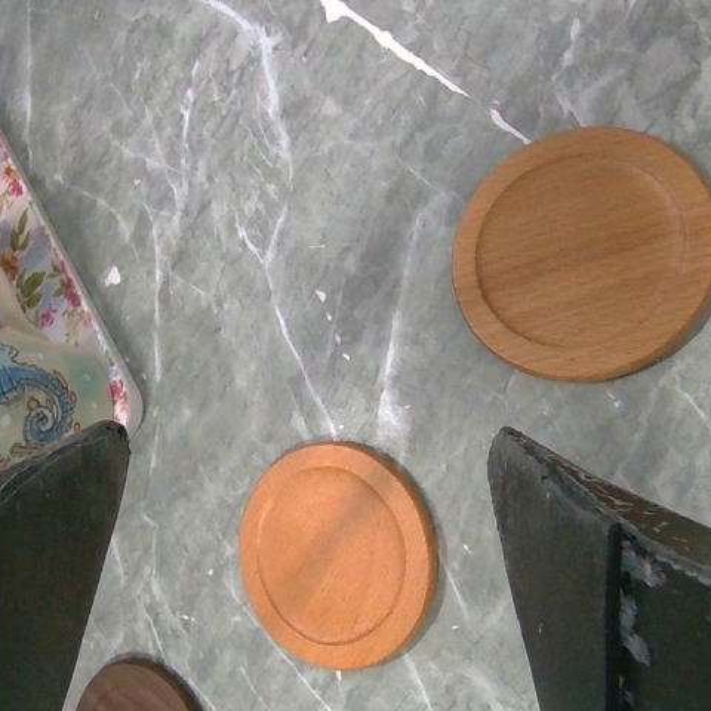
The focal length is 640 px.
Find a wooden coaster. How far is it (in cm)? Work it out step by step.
Pixel: (587, 243)
Endpoints: (586, 128), (586, 379)
Span in pixels = 379 - 128 = 251 px
Actual span ≈ 8.9 cm
Depth = focal length × actual span / span in pixels = 640 × 8.9 / 251 = 22.7 cm
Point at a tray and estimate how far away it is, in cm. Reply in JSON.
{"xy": [24, 243], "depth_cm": 39.1}
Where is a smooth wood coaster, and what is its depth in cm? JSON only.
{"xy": [134, 685], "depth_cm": 30.3}
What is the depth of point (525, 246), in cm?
23.2
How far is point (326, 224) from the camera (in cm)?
28.5
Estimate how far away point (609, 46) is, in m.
0.231
